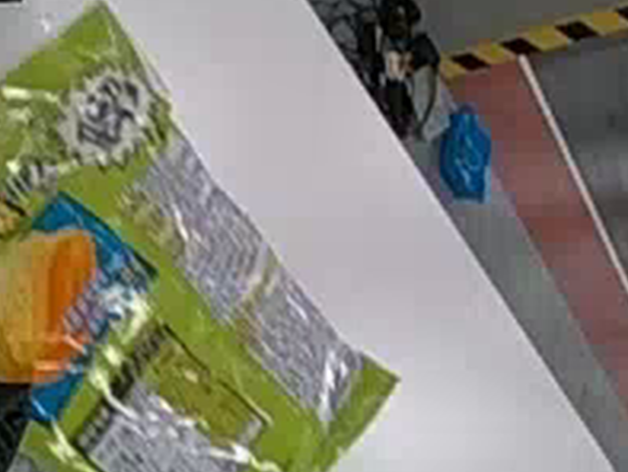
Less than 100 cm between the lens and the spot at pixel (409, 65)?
No.
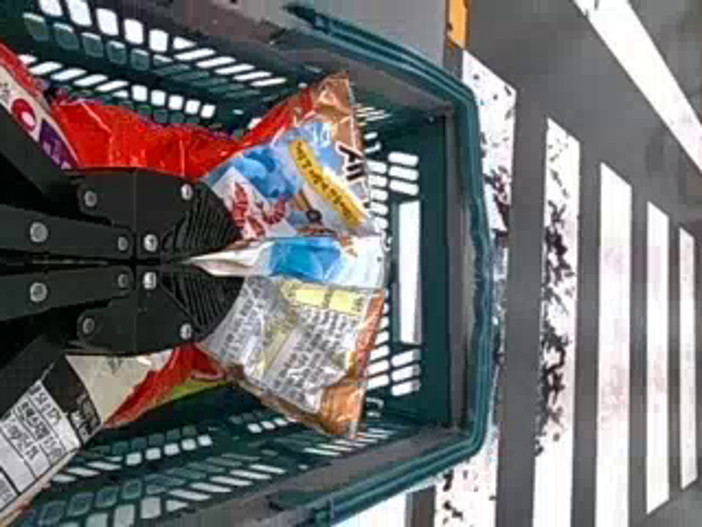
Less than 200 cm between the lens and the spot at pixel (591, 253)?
No.
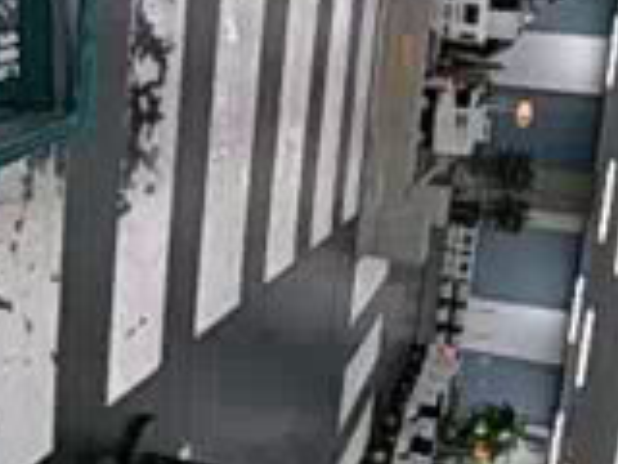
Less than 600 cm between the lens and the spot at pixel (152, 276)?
Yes.
